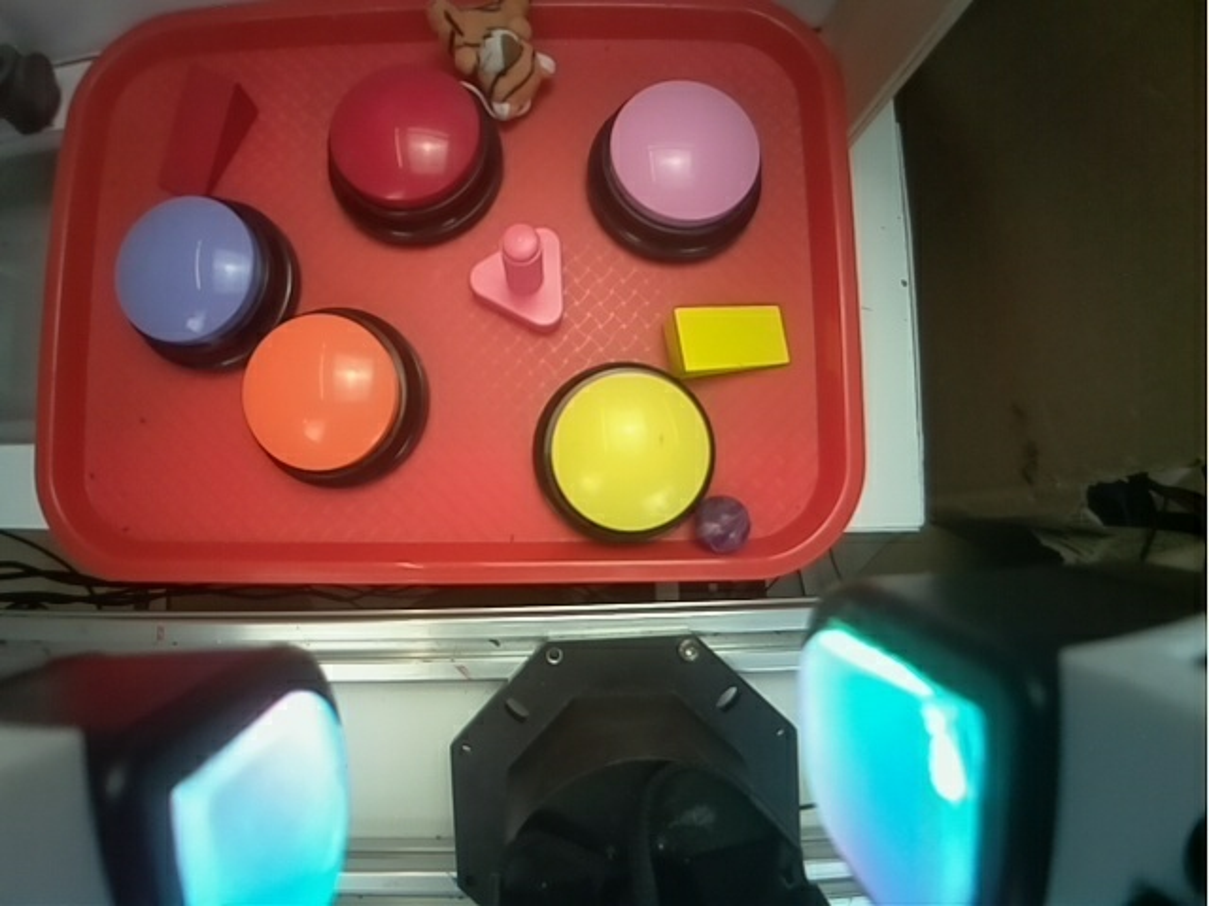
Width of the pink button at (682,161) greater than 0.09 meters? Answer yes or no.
no
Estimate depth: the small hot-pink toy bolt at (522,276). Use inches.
Its depth is about 10.6 inches.
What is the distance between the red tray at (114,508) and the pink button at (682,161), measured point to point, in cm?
That's roughly 32.1 centimeters.
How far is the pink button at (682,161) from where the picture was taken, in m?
The pink button at (682,161) sits about 0.279 meters away.
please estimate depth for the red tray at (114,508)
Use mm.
It's about 296 millimeters away.
